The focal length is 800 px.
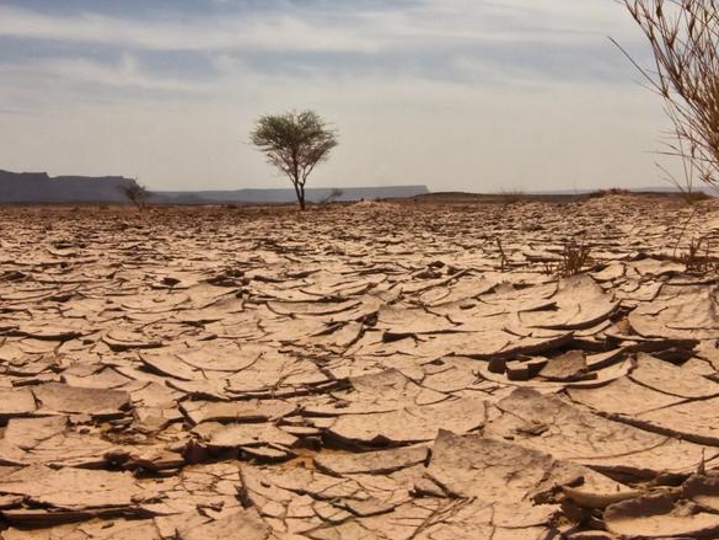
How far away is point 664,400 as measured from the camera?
2352 mm

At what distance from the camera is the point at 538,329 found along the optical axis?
312 cm

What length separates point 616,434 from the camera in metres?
2.13

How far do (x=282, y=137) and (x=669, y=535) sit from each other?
842 inches

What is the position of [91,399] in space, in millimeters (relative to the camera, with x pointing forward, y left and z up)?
(2728, 907, -436)

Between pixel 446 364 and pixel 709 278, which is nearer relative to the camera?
pixel 446 364

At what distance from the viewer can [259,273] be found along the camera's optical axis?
5.18 metres

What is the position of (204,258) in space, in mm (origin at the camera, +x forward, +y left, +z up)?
(6220, 1202, 88)

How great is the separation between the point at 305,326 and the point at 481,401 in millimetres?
1332

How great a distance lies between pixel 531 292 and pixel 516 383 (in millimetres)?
1110

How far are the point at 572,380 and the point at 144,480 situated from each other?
53.2 inches

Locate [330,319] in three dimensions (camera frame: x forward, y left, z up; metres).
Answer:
(3.74, 0.14, -0.23)

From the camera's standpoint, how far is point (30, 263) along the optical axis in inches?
247

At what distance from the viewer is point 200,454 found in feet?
7.23

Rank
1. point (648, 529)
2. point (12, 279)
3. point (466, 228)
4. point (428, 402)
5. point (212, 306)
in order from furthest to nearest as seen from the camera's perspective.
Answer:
point (466, 228)
point (12, 279)
point (212, 306)
point (428, 402)
point (648, 529)

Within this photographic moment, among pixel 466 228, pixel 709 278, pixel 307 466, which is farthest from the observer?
pixel 466 228

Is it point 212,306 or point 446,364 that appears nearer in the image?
point 446,364

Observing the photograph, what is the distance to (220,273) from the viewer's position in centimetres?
524

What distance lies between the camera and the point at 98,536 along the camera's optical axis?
174 cm

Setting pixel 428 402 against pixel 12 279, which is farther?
pixel 12 279

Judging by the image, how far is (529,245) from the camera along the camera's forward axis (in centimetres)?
599

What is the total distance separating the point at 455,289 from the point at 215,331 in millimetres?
1198

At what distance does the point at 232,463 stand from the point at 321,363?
93cm
